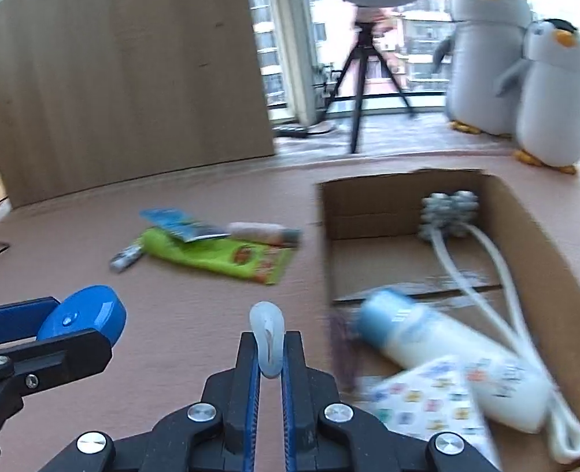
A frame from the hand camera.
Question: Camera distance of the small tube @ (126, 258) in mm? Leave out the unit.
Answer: 363

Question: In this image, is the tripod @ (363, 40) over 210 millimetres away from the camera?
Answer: yes

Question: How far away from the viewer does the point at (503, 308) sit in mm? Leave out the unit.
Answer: 249

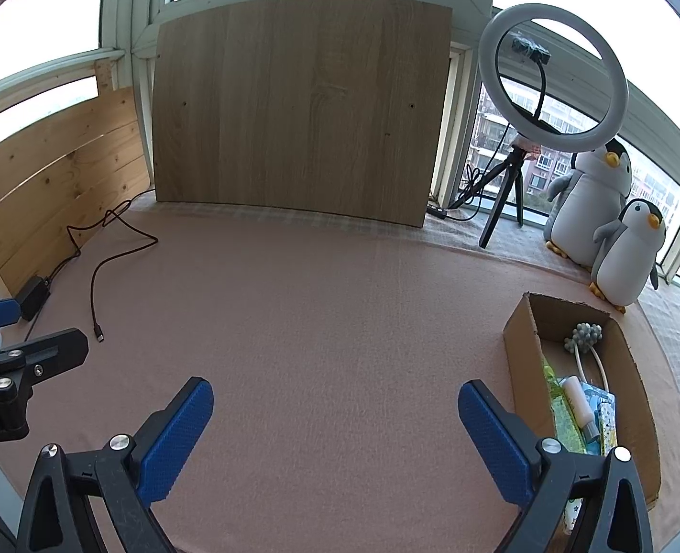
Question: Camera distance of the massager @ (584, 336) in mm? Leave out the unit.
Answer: 270

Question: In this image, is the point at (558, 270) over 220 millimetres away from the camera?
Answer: yes

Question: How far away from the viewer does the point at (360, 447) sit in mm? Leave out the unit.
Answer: 216

